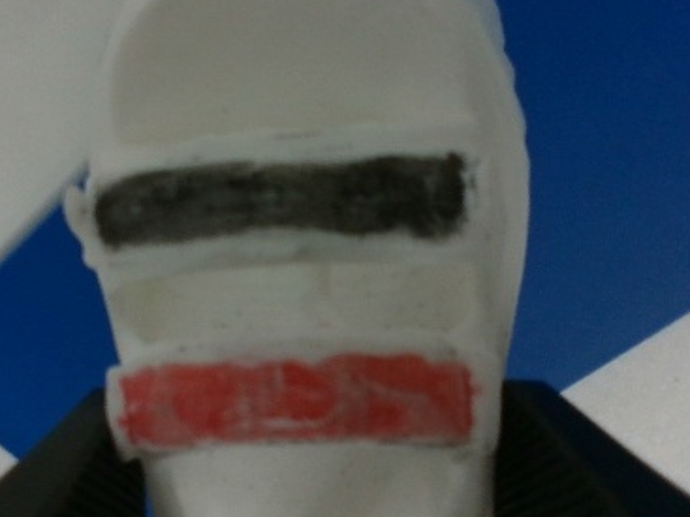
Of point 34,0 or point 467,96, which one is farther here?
point 34,0

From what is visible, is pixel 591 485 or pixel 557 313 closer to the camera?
pixel 591 485

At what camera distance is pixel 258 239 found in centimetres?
8.5

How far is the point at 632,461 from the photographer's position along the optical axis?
95 mm

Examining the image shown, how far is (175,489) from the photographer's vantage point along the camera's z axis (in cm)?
9.2

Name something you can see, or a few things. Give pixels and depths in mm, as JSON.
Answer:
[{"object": "mat", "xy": [660, 138], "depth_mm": 167}, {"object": "shoe", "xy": [288, 252], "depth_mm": 86}]

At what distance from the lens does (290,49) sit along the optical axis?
9.0 centimetres

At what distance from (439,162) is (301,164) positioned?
0.014 meters

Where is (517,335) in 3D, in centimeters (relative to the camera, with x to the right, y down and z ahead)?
(3.7, 1.7, 18.6)

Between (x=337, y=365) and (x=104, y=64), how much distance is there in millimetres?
44

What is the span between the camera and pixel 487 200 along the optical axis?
0.154 m

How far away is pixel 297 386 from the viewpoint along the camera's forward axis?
8.3cm

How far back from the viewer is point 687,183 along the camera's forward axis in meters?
0.170

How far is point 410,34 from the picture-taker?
0.092m

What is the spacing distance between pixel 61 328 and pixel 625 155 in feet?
0.415

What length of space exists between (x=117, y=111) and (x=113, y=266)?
1.7 cm

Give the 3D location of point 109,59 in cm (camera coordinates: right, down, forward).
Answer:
(-2.6, -2.2, 9.4)
